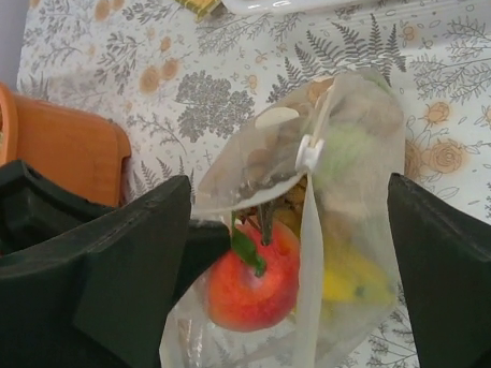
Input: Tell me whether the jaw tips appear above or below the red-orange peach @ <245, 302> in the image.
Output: above
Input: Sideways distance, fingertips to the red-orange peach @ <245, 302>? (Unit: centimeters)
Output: left by 2.7 cm
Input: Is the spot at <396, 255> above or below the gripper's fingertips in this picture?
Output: below
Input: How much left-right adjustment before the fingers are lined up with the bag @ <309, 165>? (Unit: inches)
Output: right by 0.4 in
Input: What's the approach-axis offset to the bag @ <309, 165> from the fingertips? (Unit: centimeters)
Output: approx. 5.3 cm
